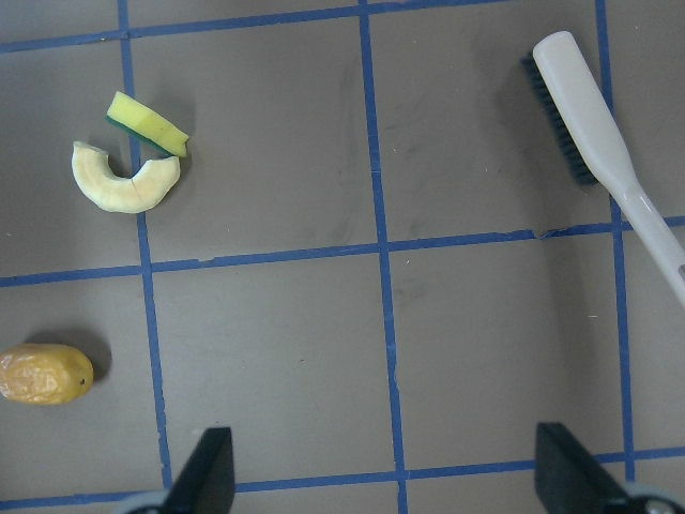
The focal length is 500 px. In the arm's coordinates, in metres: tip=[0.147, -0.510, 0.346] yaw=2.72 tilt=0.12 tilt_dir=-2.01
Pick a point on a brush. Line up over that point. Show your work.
Brush: at (589, 136)
Going straight down, the gripper lands at: (359, 321)
Error right in the image: about 0.209 m
Error up in the image: about 0.167 m
Image right, in the arm's axes = (cos(yaw), sin(yaw)) = (cos(2.72), sin(2.72)) = (-0.912, 0.409)
Image up, in the arm's axes = (-sin(yaw), cos(yaw)) = (-0.409, -0.912)
Move = error right * image right + error up * image up = 0.209 * (-0.912, 0.409) + 0.167 * (-0.409, -0.912) = (-0.259, -0.067) m
New position = tip + move = (0.147, -0.510) + (-0.259, -0.067) = (-0.112, -0.577) m
Distance to move = sqrt((-0.259)^2 + (-0.067)^2) = 0.268 m
Lined up already (within 0.02 m)? 0.268 >= 0.02, so no
